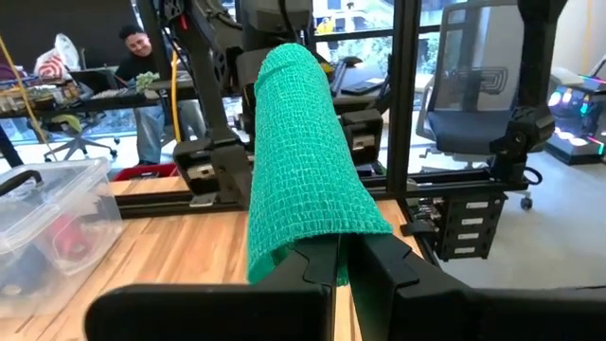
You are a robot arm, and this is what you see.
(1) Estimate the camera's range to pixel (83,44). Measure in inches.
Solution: about 117.2 inches
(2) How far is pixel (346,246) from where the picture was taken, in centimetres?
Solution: about 9.2 centimetres
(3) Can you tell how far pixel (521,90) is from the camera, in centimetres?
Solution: about 58.6 centimetres
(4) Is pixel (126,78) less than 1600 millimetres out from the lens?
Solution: no
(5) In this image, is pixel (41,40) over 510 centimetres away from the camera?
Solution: no
